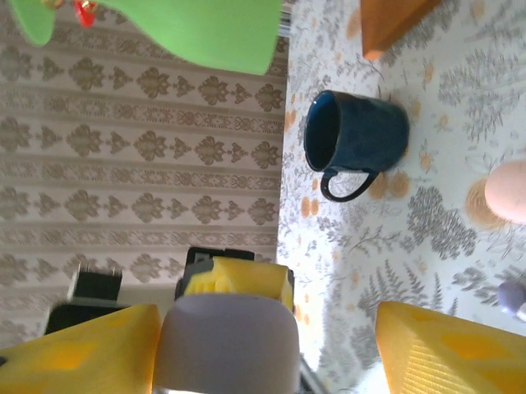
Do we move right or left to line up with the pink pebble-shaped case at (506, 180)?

right

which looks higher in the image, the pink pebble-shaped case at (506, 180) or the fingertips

the pink pebble-shaped case at (506, 180)

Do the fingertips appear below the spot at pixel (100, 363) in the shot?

no

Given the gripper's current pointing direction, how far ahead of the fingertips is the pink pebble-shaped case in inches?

5.0 inches

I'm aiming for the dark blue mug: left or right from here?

right

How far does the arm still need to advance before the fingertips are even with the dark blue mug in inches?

9.6 inches

